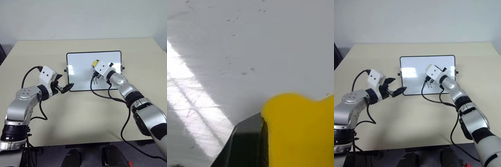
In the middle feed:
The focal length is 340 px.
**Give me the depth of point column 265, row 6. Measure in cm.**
The camera is 13.7cm from point column 265, row 6.

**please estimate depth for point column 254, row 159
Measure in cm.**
Close to 7.0cm.

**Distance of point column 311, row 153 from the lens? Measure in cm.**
Looks like 8.4cm.

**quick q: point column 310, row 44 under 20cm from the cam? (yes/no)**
Yes

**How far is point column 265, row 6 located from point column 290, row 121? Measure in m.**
About 0.063m, straight-line.

